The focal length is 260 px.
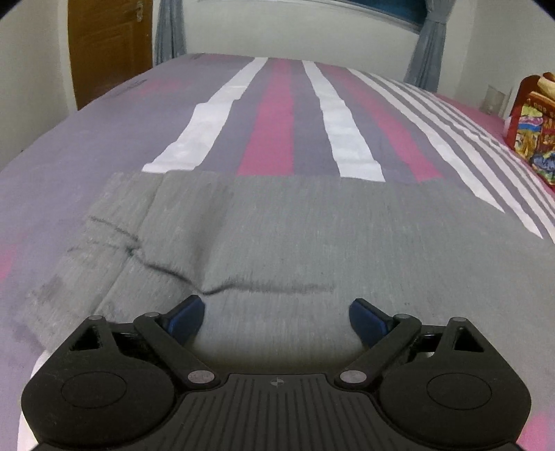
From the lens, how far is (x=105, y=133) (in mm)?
267

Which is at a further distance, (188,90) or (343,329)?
(188,90)

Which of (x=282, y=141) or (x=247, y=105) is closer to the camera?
(x=282, y=141)

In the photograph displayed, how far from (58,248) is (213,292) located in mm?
135

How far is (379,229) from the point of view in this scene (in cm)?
18.1

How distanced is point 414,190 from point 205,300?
0.678 ft

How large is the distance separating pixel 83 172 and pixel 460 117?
958mm

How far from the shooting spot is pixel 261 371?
106 millimetres

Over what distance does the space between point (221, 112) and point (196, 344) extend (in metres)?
0.30

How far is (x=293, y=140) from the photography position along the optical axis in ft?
0.88

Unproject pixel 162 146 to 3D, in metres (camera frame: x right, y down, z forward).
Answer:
(-0.126, -0.097, 0.245)

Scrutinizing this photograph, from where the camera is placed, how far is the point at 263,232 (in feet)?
0.55

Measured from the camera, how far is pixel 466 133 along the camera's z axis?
18.80 inches

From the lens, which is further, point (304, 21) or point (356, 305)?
point (304, 21)

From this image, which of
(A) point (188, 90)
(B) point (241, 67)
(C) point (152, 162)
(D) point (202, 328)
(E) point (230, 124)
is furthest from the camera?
(B) point (241, 67)

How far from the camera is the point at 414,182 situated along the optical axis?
0.760ft

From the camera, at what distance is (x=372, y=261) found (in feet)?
0.53

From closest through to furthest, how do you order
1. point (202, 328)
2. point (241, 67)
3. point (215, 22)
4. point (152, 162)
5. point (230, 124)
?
point (202, 328) → point (152, 162) → point (230, 124) → point (241, 67) → point (215, 22)

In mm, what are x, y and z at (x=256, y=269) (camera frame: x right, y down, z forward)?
(-14, 18, 148)

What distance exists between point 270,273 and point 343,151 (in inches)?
6.92

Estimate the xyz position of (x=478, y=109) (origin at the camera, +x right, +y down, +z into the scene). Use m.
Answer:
(1.402, -0.898, 1.244)

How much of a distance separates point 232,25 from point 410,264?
163.8 centimetres

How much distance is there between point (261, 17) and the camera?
111.3 centimetres
